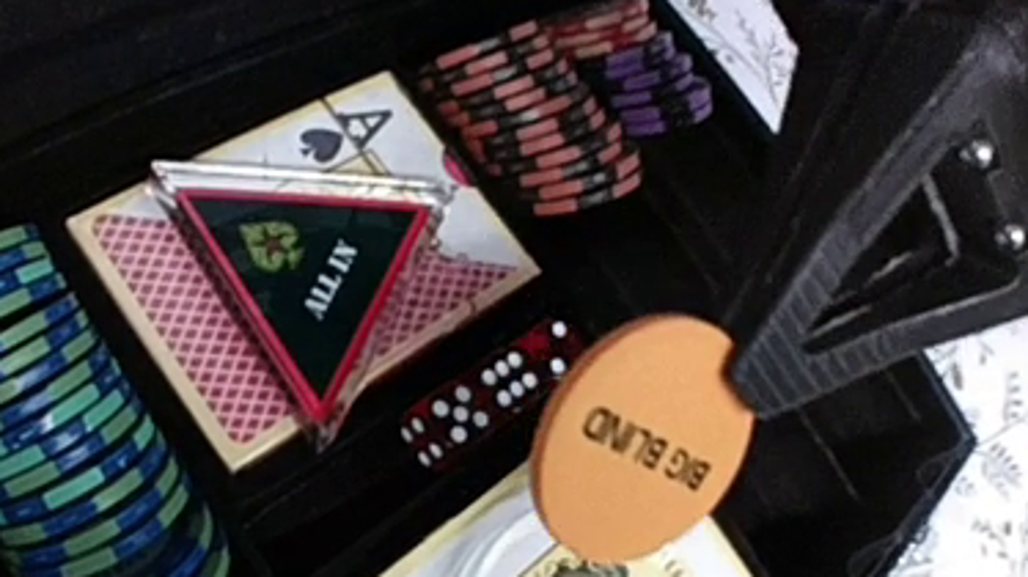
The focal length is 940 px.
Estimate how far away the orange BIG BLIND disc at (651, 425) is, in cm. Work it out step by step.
Physical size ≈ 4.7 cm
Edges: (569, 548), (717, 327)
Size in pixels = √((717 - 569)² + (548 - 327)²) = 266 px
Depth = focal length × physical size / size in pixels = 940 × 4.7 / 266 = 16.6 cm
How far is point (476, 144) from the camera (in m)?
0.227
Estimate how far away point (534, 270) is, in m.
0.223
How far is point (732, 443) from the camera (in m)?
0.168
